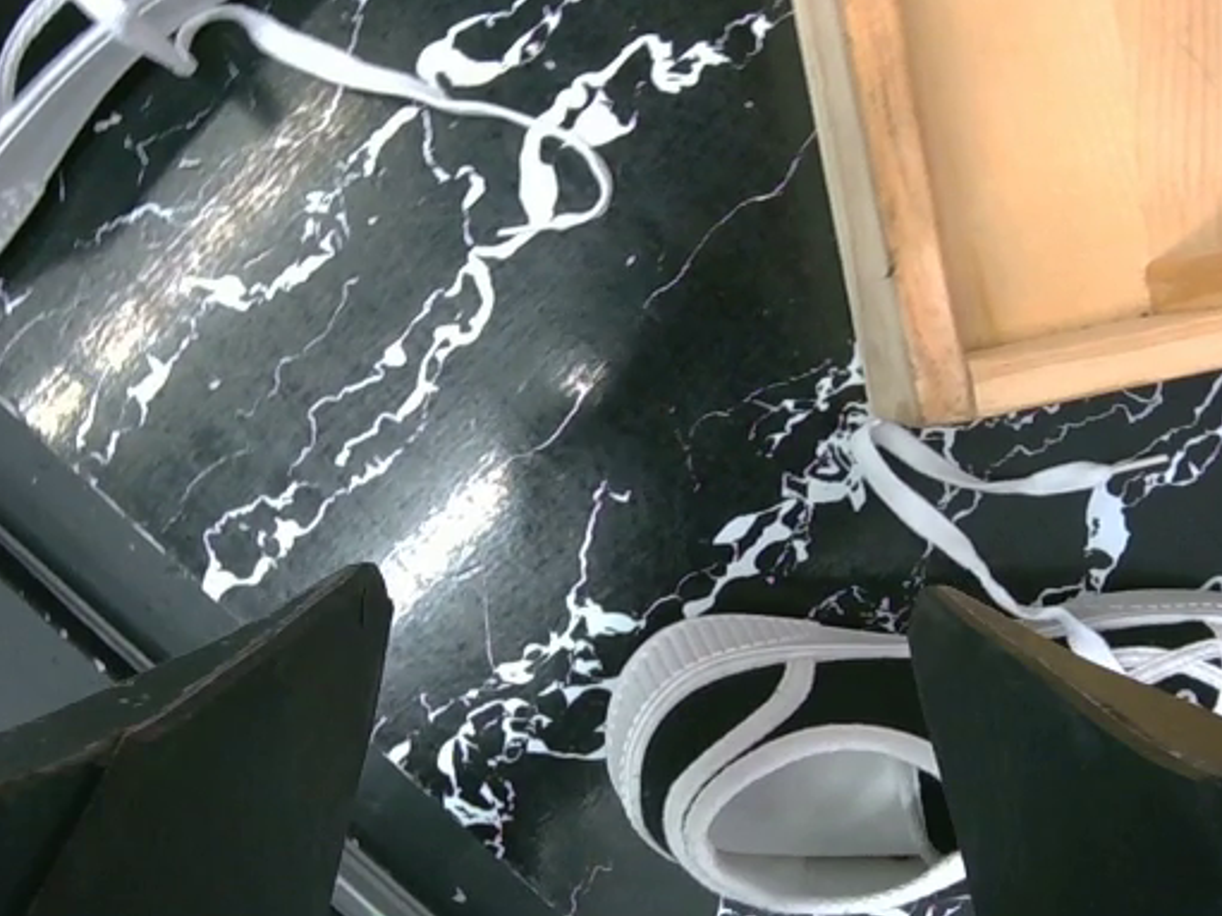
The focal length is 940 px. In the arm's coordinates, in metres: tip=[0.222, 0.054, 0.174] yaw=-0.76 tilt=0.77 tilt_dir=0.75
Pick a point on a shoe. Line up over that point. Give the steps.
Shoe: at (15, 5)
Spot straight below the gripper: (620, 493)
Gap right in the picture ≈ -0.171 m
Gap up in the picture ≈ 0.147 m
Picture right, in the arm's axes = (cos(yaw), sin(yaw)) = (cos(-0.76), sin(-0.76)) = (0.725, -0.689)
Picture up, in the arm's axes = (-sin(yaw), cos(yaw)) = (0.689, 0.725)
Move = gap right * picture right + gap up * picture up = -0.171 * (0.725, -0.689) + 0.147 * (0.689, 0.725) = (-0.023, 0.224) m
Target = tip + move = (0.222, 0.054) + (-0.023, 0.224) = (0.199, 0.278) m
Distance to move = sqrt((-0.023)^2 + 0.224^2) = 0.225 m
Lined up before moving (within 0.02 m)? 0.225 >= 0.02, so no
